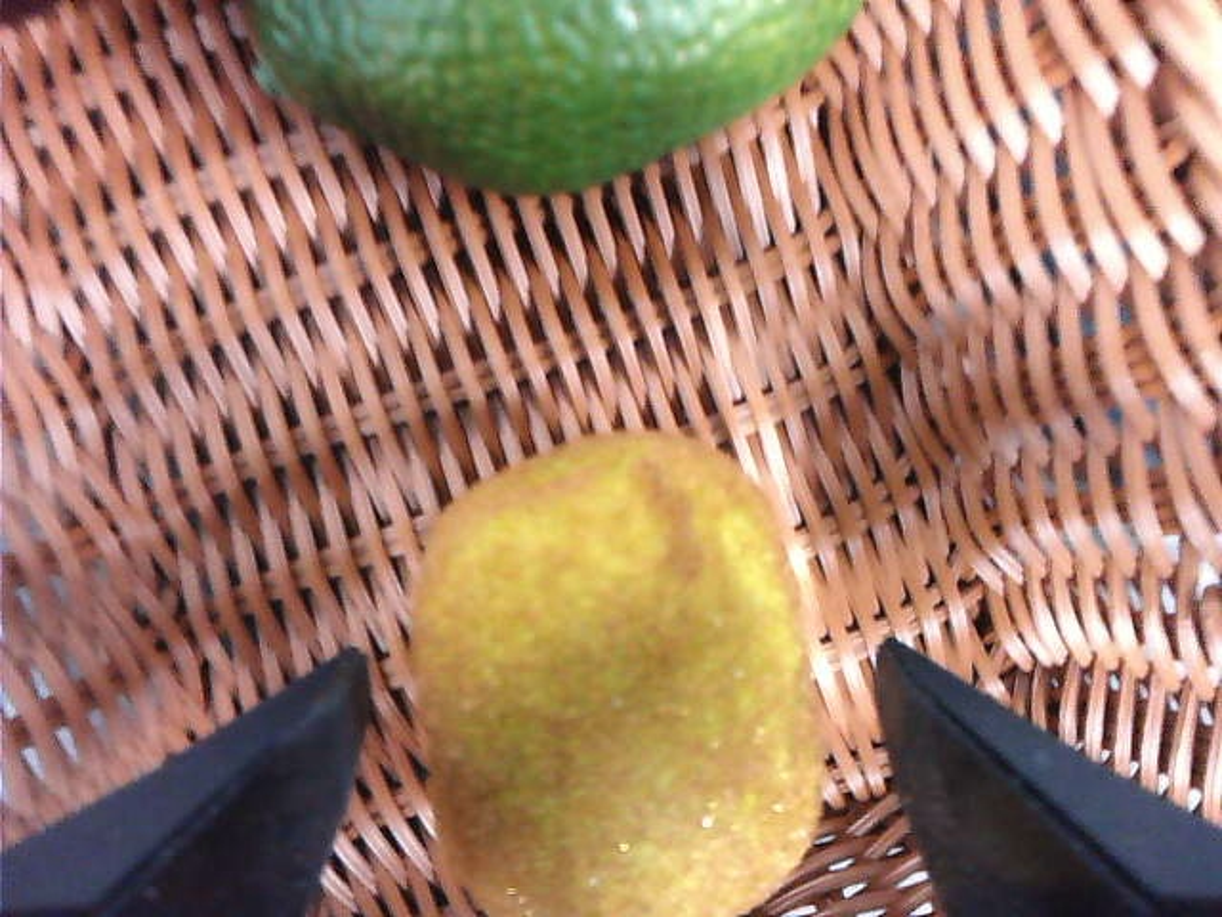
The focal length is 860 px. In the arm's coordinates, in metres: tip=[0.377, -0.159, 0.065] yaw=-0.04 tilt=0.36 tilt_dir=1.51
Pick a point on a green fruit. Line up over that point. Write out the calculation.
Green fruit: pixel (543, 75)
Where the gripper would land: (632, 667)
Gap right in the picture: about -0.011 m
Gap up in the picture: about 0.075 m
Picture right, in the arm's axes = (cos(yaw), sin(yaw)) = (cos(-0.04), sin(-0.04)) = (0.999, -0.040)
Picture up, in the arm's axes = (-sin(yaw), cos(yaw)) = (0.040, 0.999)
Move = gap right * picture right + gap up * picture up = -0.011 * (0.999, -0.040) + 0.075 * (0.040, 0.999) = (-0.008, 0.075) m
Target = tip + move = (0.377, -0.159) + (-0.008, 0.075) = (0.369, -0.084) m
Distance to move = sqrt((-0.008)^2 + 0.075^2) = 0.075 m
Already lined up (within 0.02 m)? 0.075 >= 0.02, so no
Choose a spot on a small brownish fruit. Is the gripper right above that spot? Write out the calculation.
Small brownish fruit: pixel (621, 679)
Where the gripper would land: (632, 667)
Gap right in the picture: about -0.002 m
Gap up in the picture: about 0.005 m
Picture right, in the arm's axes = (cos(yaw), sin(yaw)) = (cos(-0.04), sin(-0.04)) = (0.999, -0.040)
Picture up, in the arm's axes = (-sin(yaw), cos(yaw)) = (0.040, 0.999)
Move = gap right * picture right + gap up * picture up = -0.002 * (0.999, -0.040) + 0.005 * (0.040, 0.999) = (-0.002, 0.005) m
Target = tip + move = (0.377, -0.159) + (-0.002, 0.005) = (0.375, -0.154) m
Distance to move = sqrt((-0.002)^2 + 0.005^2) = 0.005 m
Lined up (within 0.02 m)? 0.005 < 0.02, so yes
